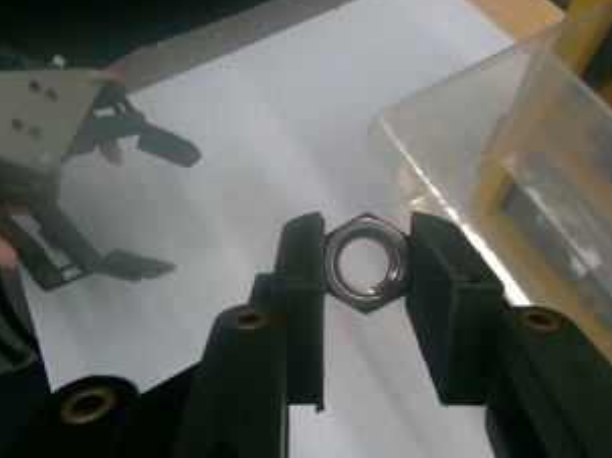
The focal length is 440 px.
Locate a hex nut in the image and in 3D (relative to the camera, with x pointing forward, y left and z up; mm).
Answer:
(364, 263), at (329, -44, -26)

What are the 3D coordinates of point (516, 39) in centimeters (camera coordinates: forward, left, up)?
(44.3, -21.8, 19.7)

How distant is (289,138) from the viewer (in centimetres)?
39.8

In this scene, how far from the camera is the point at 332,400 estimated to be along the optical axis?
297 millimetres

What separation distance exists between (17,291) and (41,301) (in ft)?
2.822

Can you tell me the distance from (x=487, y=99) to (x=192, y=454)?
0.609 ft

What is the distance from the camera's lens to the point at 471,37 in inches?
17.30

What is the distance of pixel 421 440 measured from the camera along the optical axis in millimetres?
281

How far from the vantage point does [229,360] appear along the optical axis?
6.2 centimetres

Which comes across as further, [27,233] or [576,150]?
[27,233]

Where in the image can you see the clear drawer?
[566, 222]

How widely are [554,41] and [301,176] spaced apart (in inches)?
9.29

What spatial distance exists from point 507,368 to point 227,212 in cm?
32.1

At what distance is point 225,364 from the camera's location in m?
0.061

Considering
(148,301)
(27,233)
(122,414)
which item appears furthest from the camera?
(148,301)

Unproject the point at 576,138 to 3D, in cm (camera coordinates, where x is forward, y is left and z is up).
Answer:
(17.2, -11.0, 3.7)

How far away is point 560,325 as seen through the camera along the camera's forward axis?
68 millimetres

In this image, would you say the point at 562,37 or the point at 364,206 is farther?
the point at 364,206

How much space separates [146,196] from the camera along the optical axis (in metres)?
0.382
